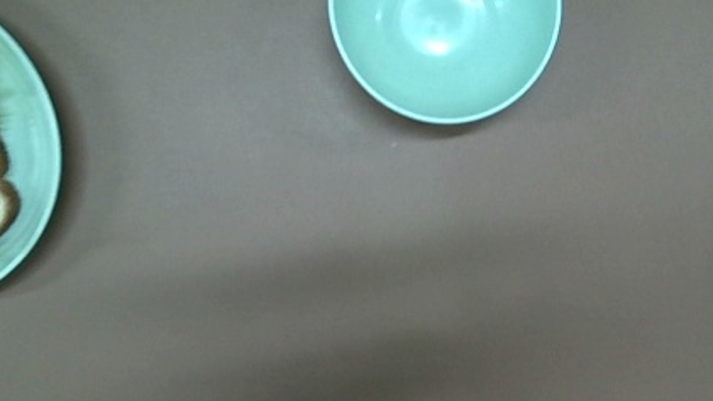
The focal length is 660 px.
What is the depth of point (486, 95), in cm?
40.5
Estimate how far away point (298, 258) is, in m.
0.440
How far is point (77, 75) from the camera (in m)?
0.410
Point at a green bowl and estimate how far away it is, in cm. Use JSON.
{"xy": [444, 2], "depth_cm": 41.1}
